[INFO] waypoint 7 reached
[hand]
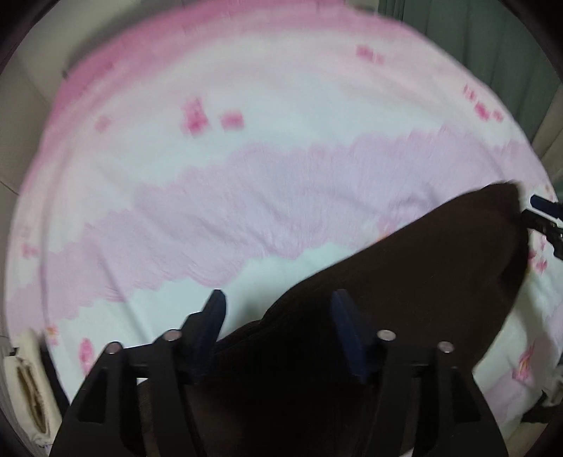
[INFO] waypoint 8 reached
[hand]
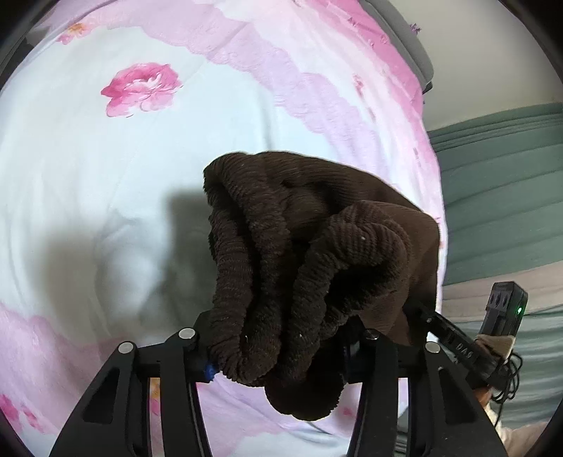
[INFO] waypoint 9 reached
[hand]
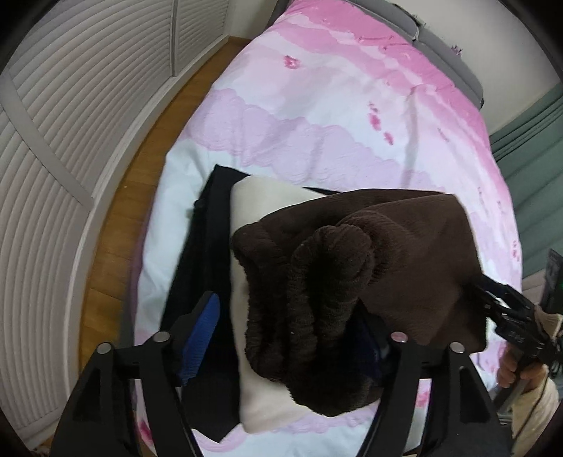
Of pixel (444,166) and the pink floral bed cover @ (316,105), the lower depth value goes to the pink floral bed cover @ (316,105).
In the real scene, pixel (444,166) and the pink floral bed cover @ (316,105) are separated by 41 centimeters, point to point.
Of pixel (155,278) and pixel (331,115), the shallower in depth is pixel (155,278).
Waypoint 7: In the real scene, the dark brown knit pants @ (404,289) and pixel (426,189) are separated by 15 centimeters, point to point.
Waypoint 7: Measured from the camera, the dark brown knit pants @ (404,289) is 15 centimeters away.
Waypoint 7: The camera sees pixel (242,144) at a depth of 24 centimeters.
